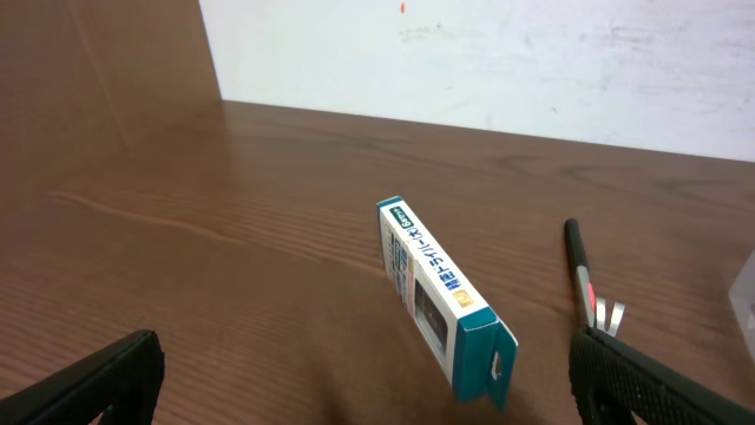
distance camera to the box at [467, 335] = 8.1 inches
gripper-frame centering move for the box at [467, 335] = right 1.9 inches, then down 3.1 inches
